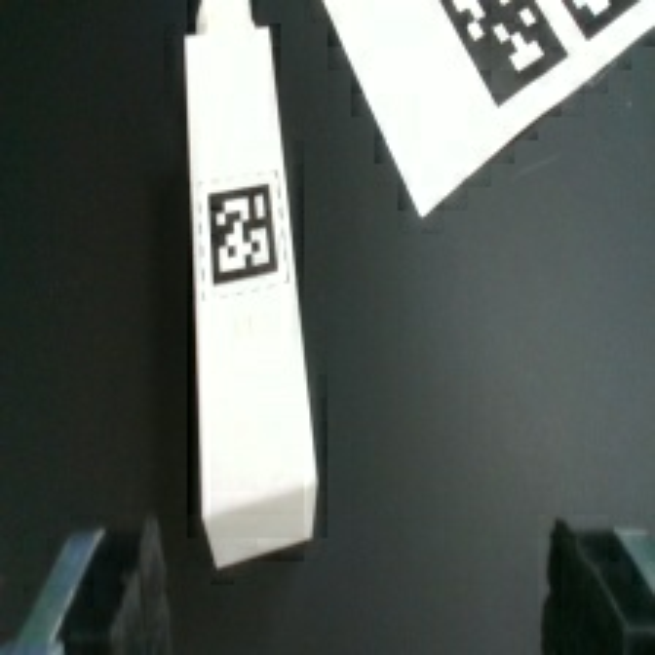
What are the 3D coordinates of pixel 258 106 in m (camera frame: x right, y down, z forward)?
(-0.026, -0.042, 0.162)

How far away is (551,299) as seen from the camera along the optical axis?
18.5cm

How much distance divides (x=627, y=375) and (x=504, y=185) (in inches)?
2.49

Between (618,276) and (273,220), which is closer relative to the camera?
(273,220)

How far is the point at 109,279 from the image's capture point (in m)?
0.173

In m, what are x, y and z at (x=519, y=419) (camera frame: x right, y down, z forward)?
(0.068, 0.020, 0.169)

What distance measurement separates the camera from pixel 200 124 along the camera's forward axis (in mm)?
158

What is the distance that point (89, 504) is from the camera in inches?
5.87

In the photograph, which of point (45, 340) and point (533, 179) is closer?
point (45, 340)

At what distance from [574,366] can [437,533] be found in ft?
0.225

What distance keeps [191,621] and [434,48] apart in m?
0.173

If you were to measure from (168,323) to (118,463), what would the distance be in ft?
0.107

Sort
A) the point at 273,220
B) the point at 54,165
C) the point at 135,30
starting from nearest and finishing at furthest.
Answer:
the point at 273,220, the point at 54,165, the point at 135,30

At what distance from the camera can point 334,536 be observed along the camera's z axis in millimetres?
152

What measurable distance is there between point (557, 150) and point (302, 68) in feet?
0.381

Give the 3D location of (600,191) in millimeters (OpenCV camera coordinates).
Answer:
(118, -32, 203)

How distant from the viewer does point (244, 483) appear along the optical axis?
0.123m

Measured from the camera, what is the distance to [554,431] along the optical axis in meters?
0.169

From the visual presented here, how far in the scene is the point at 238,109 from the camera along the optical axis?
0.161m

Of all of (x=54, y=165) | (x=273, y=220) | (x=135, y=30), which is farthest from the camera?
(x=135, y=30)

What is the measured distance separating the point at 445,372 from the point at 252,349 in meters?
0.076

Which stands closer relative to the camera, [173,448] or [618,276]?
[173,448]

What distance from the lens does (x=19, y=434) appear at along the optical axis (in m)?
0.154
